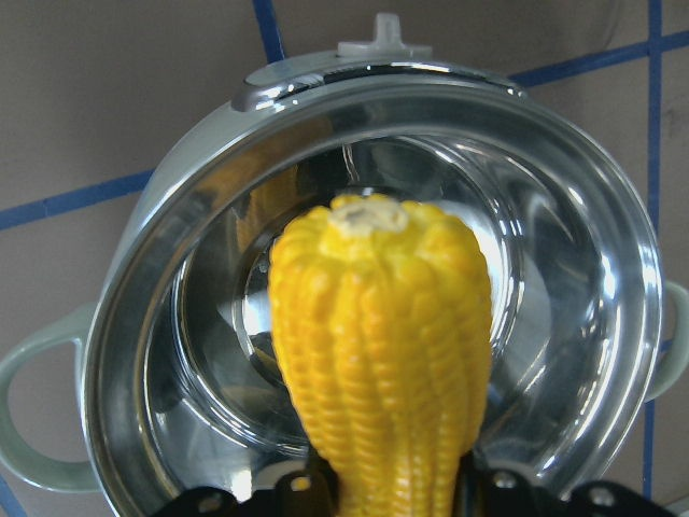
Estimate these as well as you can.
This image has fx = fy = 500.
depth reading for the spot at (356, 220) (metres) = 0.115
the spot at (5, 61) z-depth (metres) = 0.246
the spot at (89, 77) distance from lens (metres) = 0.257
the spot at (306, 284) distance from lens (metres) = 0.111
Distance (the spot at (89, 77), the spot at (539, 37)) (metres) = 0.259
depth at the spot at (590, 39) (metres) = 0.312
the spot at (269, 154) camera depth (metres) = 0.163
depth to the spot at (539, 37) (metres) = 0.304
